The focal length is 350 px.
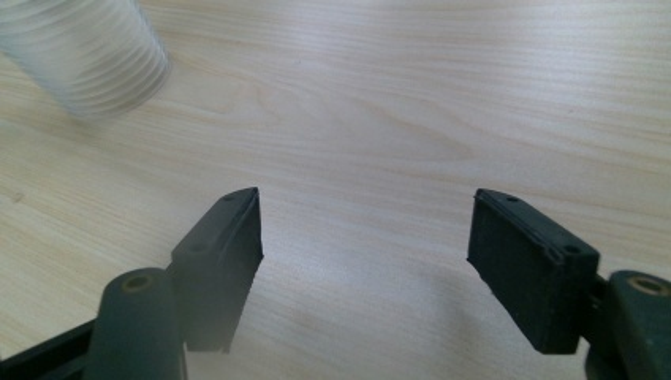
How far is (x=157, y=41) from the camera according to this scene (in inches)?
7.95

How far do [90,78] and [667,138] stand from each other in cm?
27.0

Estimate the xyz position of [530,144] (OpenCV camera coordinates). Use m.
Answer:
(0.086, -0.020, 0.151)

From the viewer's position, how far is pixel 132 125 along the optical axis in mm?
190

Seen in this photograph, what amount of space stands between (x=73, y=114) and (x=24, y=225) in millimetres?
72

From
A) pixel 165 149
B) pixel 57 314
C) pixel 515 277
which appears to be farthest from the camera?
pixel 165 149

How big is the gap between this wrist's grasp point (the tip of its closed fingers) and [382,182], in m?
0.04

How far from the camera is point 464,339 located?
0.11 m

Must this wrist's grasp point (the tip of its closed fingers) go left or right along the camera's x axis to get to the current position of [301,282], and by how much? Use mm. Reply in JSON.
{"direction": "left", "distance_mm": 22}

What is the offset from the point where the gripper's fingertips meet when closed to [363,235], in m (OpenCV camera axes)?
(0.002, 0.012, 0.026)

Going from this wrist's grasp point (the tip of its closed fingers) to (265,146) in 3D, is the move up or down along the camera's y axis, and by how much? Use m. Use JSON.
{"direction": "up", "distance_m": 0.028}

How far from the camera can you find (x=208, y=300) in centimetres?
6.9

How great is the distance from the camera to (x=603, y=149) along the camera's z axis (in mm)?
145

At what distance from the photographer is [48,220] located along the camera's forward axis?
6.36 inches

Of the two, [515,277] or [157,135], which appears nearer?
[515,277]

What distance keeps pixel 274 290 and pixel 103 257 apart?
7.9 cm

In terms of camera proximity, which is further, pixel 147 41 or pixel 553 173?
pixel 147 41

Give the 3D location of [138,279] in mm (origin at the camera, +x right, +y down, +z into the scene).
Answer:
(-37, 17, 65)

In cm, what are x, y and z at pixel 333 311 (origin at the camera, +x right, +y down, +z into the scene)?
(-0.1, 4.4, 12.3)

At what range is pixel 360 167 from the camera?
0.16m

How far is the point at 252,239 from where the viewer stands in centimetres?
9.2

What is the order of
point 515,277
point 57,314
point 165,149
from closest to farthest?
point 515,277 → point 57,314 → point 165,149

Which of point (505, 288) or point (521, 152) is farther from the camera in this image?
point (521, 152)

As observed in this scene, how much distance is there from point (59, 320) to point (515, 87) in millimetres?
225

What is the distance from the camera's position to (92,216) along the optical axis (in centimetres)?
16.0

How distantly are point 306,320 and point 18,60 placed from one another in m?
0.19
